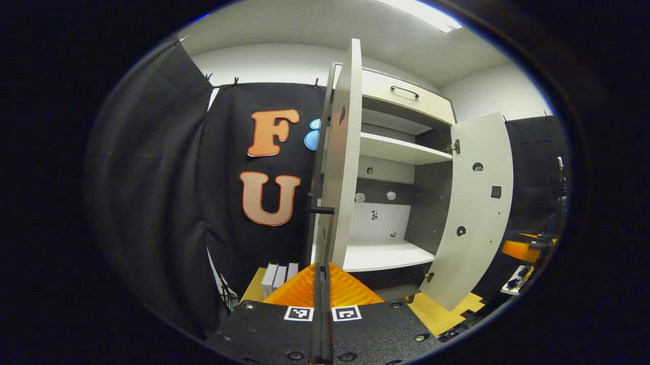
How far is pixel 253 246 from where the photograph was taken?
0.81m

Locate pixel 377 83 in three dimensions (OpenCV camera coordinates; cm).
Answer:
(18.2, -38.9, 42.6)

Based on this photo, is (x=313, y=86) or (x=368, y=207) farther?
(x=313, y=86)

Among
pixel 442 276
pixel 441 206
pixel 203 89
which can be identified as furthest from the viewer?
pixel 203 89

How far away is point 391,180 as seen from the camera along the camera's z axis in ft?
2.44

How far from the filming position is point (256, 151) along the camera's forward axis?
0.79 m

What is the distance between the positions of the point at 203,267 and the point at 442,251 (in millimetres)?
1244

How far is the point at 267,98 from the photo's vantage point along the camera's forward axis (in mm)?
801

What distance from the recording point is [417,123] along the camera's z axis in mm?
572

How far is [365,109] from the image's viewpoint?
534 millimetres

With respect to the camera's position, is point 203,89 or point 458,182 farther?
point 203,89

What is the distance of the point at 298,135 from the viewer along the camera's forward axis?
0.83 m

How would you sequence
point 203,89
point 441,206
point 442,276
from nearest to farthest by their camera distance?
point 442,276 < point 441,206 < point 203,89

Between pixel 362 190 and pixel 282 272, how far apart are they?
516 mm

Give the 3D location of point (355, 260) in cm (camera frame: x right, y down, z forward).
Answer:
(11.5, 30.7, 51.3)

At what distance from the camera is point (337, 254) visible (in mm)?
151

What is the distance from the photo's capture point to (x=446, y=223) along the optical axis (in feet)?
1.57

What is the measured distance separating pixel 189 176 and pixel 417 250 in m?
1.19

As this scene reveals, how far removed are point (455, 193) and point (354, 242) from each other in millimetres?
506

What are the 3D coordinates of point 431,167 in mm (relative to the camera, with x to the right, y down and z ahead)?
(497, -89, 619)

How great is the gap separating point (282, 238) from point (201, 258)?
0.55 metres

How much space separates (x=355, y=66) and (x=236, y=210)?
0.88m
